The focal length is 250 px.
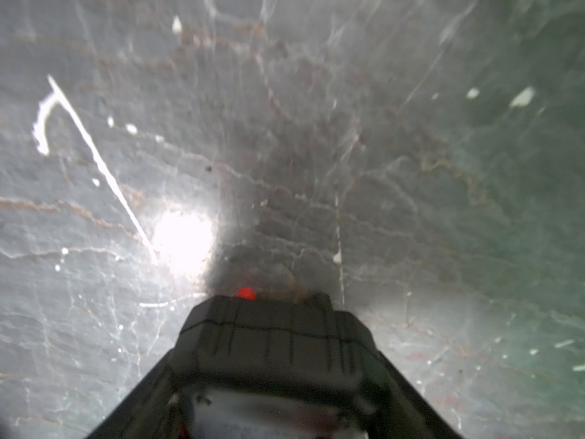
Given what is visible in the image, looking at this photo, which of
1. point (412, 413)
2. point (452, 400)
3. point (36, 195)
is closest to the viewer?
point (412, 413)

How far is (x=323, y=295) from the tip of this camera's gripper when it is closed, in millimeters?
30

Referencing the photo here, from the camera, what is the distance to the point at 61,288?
104 mm

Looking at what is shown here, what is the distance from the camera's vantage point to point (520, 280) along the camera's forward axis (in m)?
0.11

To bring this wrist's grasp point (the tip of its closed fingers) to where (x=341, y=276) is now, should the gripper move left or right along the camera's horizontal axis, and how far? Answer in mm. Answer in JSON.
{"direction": "right", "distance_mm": 25}

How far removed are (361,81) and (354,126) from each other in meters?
0.01

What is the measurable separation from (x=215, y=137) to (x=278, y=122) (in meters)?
0.02

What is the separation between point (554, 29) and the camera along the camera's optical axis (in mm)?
76

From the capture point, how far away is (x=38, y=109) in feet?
0.26

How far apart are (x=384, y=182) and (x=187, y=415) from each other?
0.09 meters

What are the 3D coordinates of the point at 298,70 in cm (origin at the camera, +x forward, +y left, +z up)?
(7.7, -0.2, 4.3)

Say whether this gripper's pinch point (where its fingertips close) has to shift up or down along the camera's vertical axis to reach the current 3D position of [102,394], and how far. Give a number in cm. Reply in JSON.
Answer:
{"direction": "down", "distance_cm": 3.9}

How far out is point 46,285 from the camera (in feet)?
0.34

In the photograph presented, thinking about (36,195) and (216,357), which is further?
(36,195)

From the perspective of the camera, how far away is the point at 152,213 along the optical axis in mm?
92

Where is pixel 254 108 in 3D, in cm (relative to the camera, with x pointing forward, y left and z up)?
(8.0, 1.3, 3.4)

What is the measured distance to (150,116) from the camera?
8.0cm

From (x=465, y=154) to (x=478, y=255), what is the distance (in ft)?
0.13

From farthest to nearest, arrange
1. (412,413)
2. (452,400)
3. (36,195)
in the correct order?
1. (452,400)
2. (36,195)
3. (412,413)

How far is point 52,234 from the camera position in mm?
94

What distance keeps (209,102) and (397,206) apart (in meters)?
0.07

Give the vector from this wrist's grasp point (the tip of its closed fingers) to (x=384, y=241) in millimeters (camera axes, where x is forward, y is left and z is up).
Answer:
(4, -41, 43)

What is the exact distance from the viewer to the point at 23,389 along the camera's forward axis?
0.416 ft

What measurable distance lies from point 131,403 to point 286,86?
0.10 m

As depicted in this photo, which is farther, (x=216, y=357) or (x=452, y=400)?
(x=452, y=400)

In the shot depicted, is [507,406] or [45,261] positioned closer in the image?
[45,261]

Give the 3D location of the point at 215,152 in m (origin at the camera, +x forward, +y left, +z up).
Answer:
(0.085, 0.027, 0.022)
